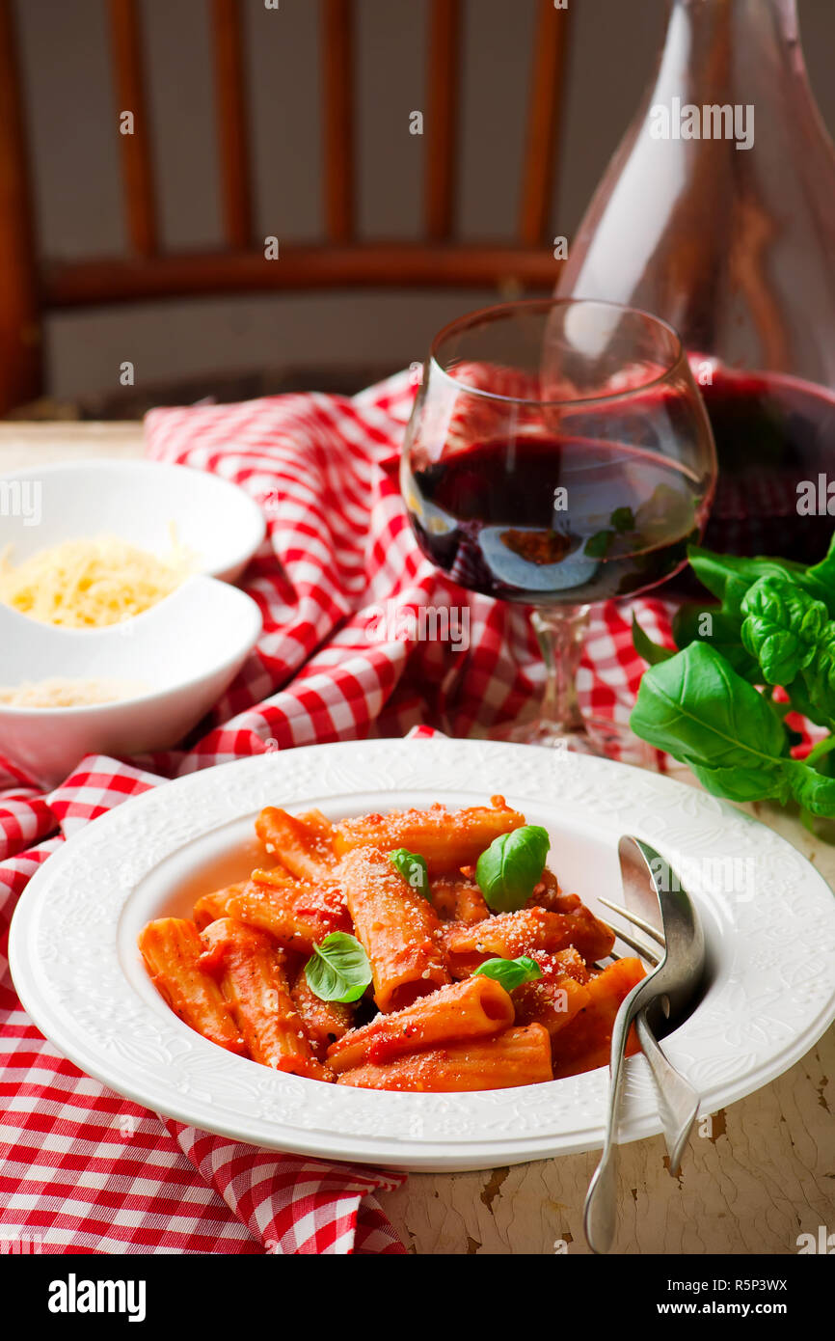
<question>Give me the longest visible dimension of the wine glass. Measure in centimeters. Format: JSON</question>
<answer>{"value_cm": 16.1}</answer>
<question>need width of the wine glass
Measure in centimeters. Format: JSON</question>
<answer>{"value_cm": 11.3}</answer>
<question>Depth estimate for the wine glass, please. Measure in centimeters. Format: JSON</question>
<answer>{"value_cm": 76.2}</answer>
